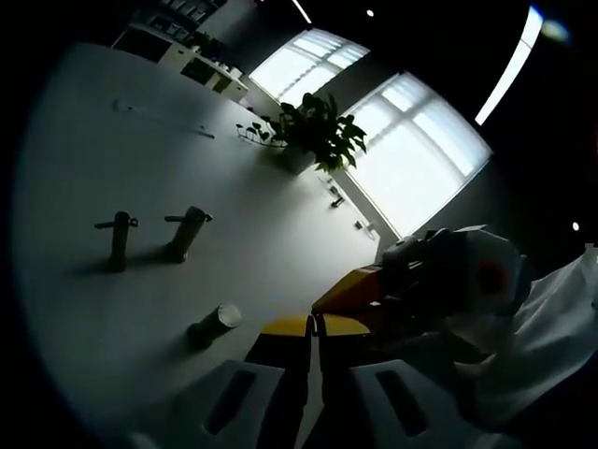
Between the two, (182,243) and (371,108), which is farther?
(371,108)

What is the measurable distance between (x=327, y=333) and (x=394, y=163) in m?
2.552

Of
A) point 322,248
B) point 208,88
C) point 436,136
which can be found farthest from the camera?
point 436,136

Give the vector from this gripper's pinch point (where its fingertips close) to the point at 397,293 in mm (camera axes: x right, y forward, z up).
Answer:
(62, 19, 10)

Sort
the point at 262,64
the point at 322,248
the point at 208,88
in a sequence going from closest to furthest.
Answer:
the point at 322,248 < the point at 208,88 < the point at 262,64

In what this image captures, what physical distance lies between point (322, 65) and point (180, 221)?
12.090ft

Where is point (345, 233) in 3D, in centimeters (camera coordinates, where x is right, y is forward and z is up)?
(14.5, 84.2, -2.0)

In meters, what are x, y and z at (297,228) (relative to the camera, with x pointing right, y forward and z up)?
(-0.034, 0.483, 0.000)

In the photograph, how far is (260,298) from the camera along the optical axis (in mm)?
241

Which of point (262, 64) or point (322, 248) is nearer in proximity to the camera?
point (322, 248)

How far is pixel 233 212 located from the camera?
12.45 inches

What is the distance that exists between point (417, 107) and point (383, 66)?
851mm

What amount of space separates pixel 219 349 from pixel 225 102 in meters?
1.053

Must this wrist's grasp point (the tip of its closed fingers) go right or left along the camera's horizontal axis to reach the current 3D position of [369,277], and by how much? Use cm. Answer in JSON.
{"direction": "right", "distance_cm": 3.5}

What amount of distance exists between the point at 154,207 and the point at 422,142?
2717 millimetres

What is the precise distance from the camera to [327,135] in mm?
742

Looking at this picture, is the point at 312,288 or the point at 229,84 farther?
the point at 229,84

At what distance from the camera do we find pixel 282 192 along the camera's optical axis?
1.873 feet

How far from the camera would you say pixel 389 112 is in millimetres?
2204

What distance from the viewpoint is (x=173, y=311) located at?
138 mm

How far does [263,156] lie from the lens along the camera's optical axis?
66.2 cm

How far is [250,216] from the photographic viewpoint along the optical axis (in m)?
0.353

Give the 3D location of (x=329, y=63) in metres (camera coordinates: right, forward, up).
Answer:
(0.304, 2.497, 2.827)

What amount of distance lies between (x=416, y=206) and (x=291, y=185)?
202.3 centimetres

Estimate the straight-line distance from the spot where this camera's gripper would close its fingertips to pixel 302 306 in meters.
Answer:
0.194

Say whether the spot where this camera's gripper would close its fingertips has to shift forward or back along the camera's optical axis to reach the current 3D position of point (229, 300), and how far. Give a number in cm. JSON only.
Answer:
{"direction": "forward", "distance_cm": 8.6}

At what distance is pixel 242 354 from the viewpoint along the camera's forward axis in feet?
0.538
